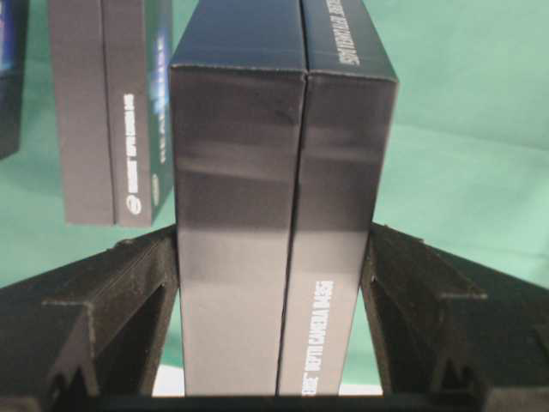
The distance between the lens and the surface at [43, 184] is 0.433 m.
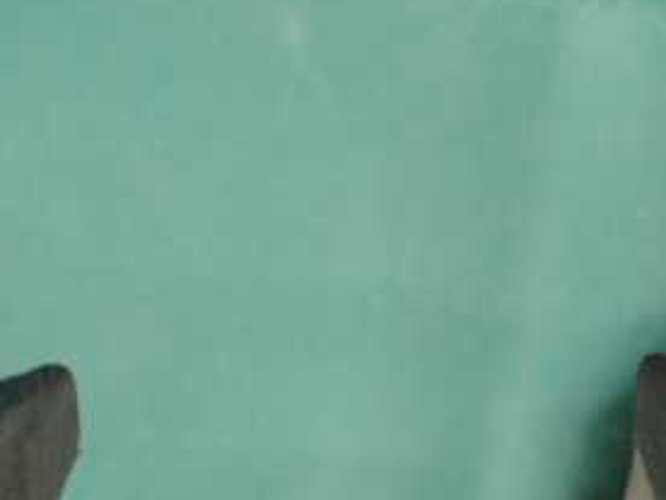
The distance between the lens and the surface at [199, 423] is 0.414 m.
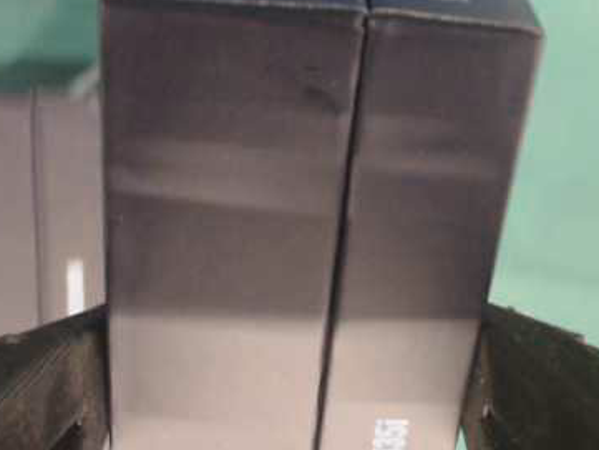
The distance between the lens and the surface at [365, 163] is 0.117 m.
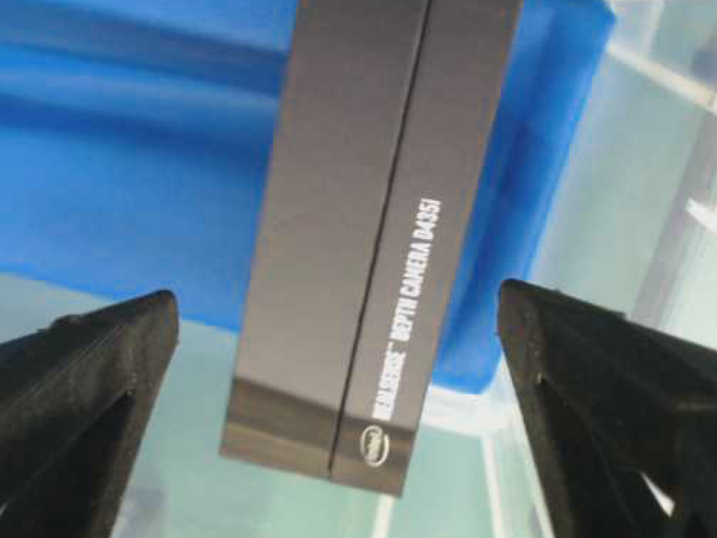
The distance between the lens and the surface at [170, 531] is 0.396 m.
